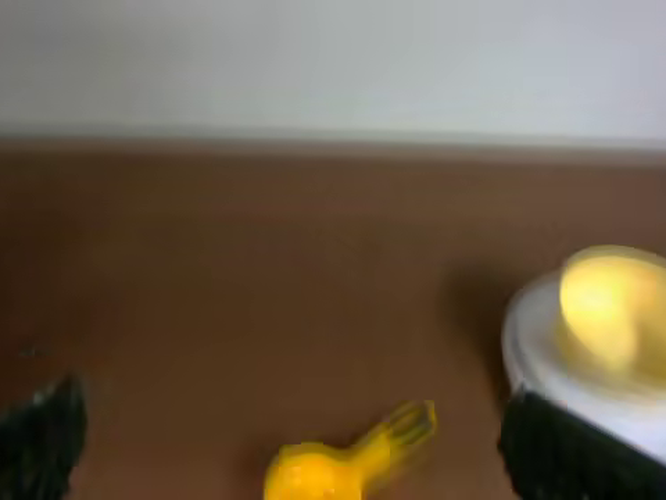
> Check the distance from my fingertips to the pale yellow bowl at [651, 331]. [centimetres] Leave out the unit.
39.7
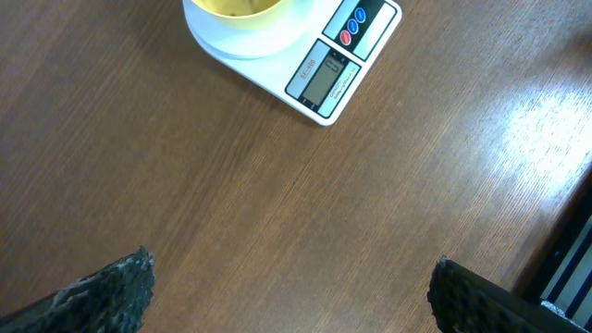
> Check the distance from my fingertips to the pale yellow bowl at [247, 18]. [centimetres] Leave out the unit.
23.5
